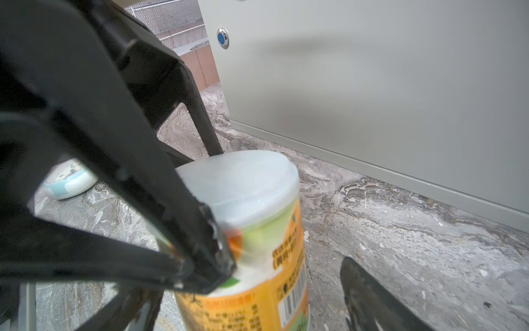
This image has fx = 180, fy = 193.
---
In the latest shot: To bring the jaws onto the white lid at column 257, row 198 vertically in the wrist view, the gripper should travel 4.7 centimetres up.
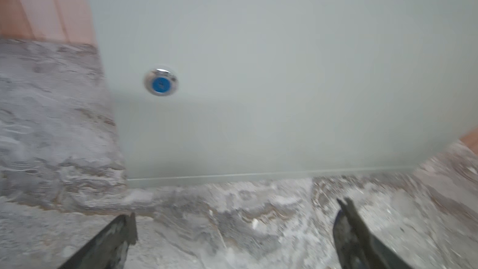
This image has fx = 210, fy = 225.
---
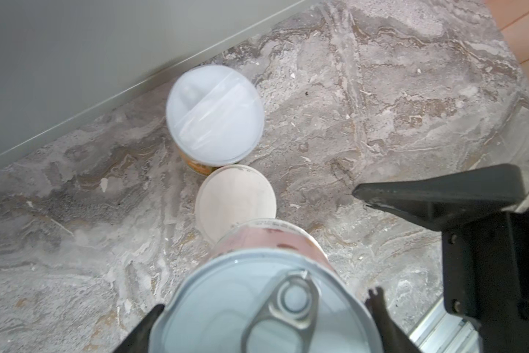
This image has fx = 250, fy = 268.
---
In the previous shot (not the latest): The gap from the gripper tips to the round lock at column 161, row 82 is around 12.0 centimetres.
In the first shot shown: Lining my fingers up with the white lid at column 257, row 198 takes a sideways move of 0.3 centimetres right.
